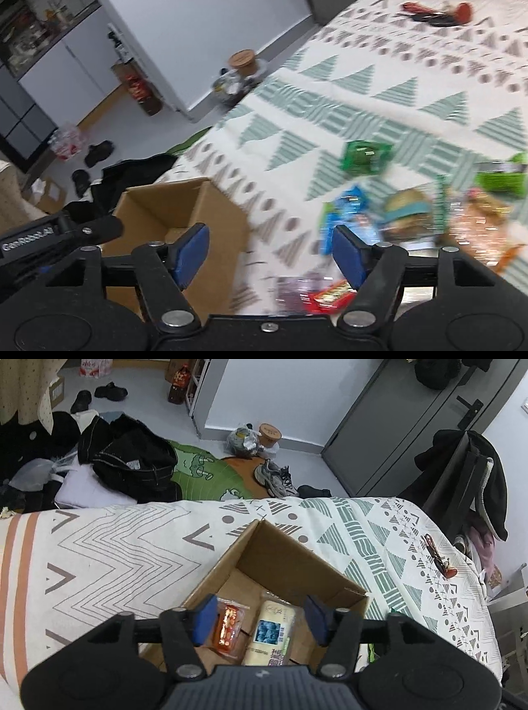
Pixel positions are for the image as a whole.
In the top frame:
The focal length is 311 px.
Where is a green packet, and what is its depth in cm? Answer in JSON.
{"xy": [364, 157], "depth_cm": 34.3}
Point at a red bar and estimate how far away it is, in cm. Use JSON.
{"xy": [329, 295], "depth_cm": 25.8}
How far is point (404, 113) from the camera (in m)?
0.382
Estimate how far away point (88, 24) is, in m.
1.998
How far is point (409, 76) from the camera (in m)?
0.423
